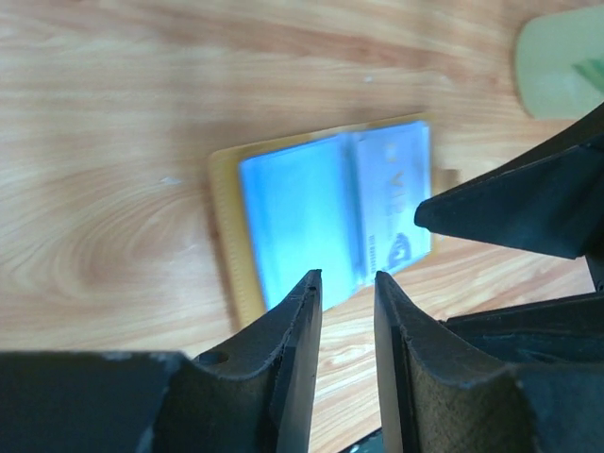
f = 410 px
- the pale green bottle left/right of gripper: right
